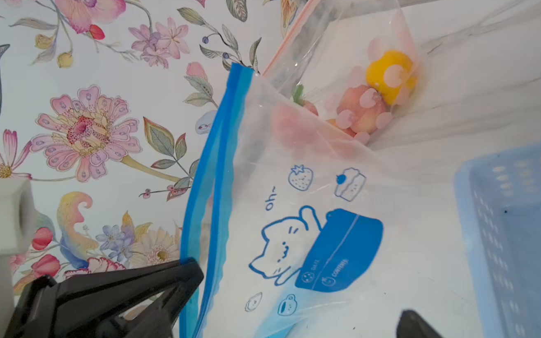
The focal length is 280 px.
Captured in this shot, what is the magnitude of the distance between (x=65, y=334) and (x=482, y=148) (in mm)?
371

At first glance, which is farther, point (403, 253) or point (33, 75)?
point (33, 75)

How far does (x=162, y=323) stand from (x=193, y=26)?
1.799 feet

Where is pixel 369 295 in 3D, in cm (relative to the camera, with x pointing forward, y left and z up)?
(31.4, -11.5, -13.6)

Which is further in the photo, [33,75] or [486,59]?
[33,75]

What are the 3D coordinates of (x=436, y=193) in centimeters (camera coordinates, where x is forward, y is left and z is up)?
(30.2, -18.6, -2.6)

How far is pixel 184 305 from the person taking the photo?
182 mm

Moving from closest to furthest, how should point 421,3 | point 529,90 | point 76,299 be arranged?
point 76,299
point 529,90
point 421,3

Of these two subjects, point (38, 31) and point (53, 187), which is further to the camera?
point (53, 187)

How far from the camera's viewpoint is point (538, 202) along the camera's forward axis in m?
0.234

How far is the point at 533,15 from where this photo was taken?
0.977 ft

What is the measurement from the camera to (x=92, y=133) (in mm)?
494

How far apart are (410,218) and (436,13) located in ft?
0.951

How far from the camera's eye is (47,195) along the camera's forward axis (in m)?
0.480

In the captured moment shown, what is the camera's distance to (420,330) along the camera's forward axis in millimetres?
80

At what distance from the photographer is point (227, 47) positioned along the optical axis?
0.575m

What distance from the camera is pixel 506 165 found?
0.673 ft

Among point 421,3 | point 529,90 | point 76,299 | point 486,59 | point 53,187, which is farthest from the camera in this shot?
point 53,187

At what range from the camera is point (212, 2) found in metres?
0.544

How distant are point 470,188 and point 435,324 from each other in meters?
0.134

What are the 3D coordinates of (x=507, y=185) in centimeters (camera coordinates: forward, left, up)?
(22.5, -20.1, -1.3)

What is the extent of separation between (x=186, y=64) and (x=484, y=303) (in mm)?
550

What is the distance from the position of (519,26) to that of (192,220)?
0.401 metres
